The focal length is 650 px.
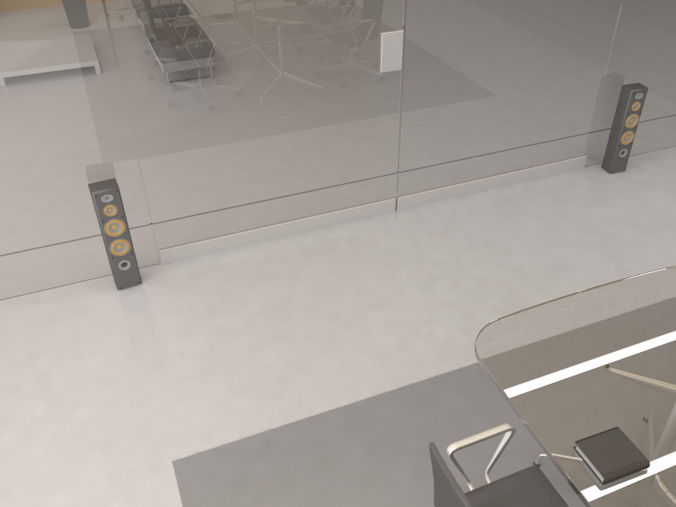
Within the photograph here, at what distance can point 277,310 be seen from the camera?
12.8ft

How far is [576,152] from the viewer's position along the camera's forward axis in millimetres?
5170

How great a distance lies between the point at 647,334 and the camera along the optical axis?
8.71 ft

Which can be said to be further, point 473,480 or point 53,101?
point 53,101

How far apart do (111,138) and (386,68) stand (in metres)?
1.72

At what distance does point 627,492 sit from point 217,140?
2.91 m

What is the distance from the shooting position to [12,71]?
11.0ft

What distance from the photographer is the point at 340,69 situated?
4.01 m

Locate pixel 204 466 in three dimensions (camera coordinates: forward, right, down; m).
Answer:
(3.02, -0.62, 0.98)

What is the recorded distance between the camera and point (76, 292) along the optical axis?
408 centimetres

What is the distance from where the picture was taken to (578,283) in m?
4.08

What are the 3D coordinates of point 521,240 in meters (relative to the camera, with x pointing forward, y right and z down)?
(4.47, 1.27, -0.09)

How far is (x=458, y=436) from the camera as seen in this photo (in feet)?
10.3

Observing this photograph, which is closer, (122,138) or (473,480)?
(473,480)

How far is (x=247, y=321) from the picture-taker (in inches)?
151

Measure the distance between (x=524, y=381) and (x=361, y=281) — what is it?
1792mm

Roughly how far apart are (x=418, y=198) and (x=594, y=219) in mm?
1274

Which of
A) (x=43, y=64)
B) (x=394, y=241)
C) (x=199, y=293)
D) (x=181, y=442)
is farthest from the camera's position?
(x=394, y=241)

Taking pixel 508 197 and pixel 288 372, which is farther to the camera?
pixel 508 197

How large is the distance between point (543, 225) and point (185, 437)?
2861 millimetres

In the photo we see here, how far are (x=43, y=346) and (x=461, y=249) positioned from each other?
2.64m

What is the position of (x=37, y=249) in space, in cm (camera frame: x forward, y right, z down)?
(393, -180, -2)

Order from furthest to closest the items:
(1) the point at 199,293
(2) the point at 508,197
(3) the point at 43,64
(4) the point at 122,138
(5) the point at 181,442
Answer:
(2) the point at 508,197
(1) the point at 199,293
(4) the point at 122,138
(3) the point at 43,64
(5) the point at 181,442
